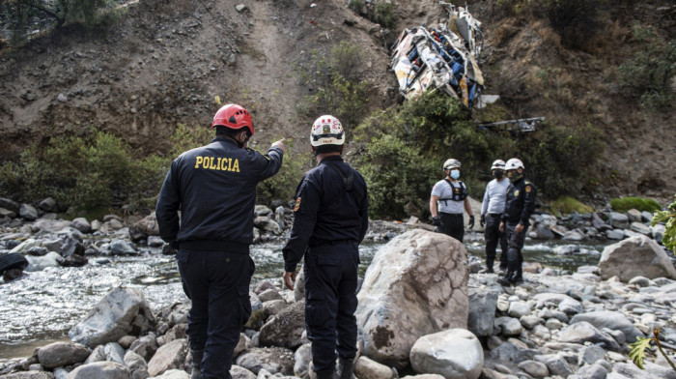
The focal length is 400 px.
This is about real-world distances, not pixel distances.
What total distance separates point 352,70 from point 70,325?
20.7m

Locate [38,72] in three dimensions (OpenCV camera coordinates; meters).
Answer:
(-14.34, -5.61, 19.34)

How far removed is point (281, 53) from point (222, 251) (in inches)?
976

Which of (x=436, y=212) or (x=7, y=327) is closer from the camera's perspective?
(x=7, y=327)

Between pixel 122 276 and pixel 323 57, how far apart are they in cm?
1901

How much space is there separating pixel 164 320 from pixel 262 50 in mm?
23457

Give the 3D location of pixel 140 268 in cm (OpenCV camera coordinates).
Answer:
(-440, 175, 901)

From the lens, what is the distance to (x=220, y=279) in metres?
2.89

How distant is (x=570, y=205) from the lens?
1823 cm

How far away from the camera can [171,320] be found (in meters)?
4.68

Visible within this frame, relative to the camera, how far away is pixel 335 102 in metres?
22.0

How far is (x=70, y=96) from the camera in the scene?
1867 centimetres

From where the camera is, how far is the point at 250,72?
24000mm

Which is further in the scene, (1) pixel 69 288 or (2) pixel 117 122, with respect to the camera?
(2) pixel 117 122

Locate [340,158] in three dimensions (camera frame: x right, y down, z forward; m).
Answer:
(0.02, -0.27, 3.49)

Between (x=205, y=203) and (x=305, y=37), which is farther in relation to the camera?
(x=305, y=37)

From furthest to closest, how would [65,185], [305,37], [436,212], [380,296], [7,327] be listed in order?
1. [305,37]
2. [65,185]
3. [436,212]
4. [7,327]
5. [380,296]

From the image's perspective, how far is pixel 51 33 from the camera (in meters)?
20.5

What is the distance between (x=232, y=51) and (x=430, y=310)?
2356cm

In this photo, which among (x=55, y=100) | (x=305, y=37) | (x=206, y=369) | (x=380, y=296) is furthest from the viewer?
(x=305, y=37)

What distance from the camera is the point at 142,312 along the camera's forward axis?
4.65m

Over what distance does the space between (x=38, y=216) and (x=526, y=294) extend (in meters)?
15.9

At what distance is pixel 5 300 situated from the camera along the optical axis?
6.47 m
